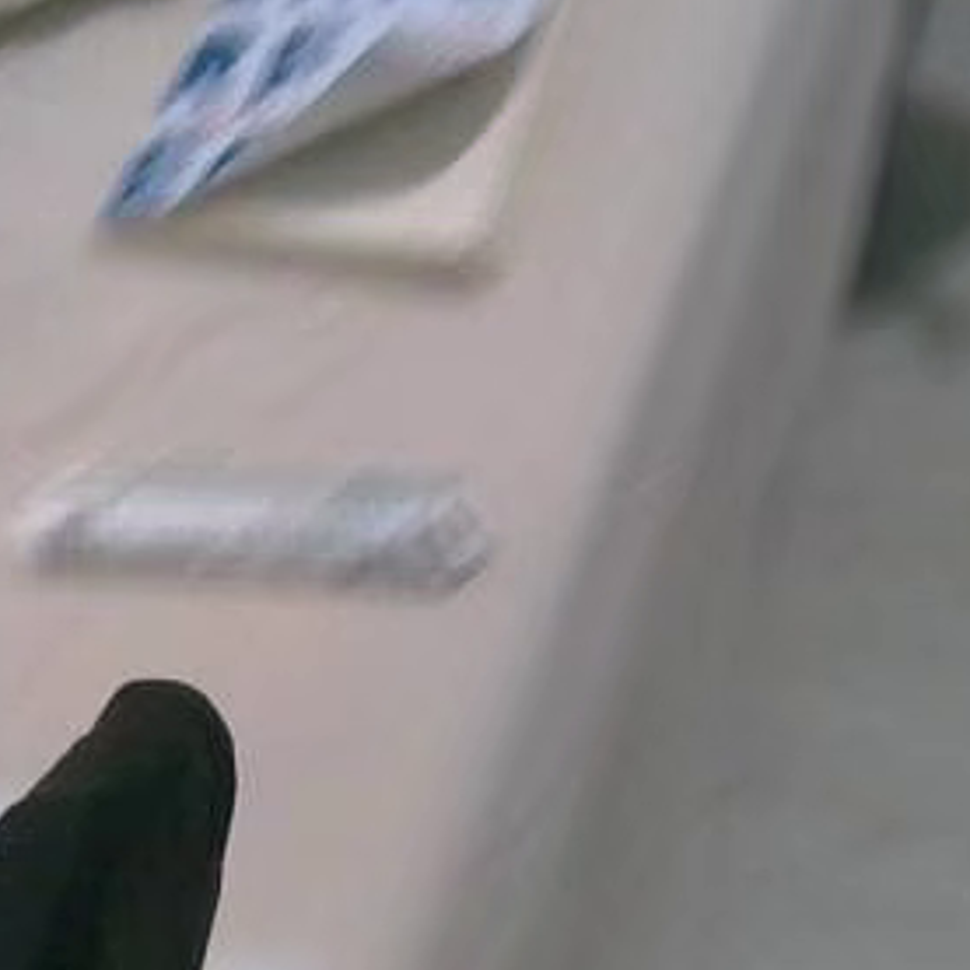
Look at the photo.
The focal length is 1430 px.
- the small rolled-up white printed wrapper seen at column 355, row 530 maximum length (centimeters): 17
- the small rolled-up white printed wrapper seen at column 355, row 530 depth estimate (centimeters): 49
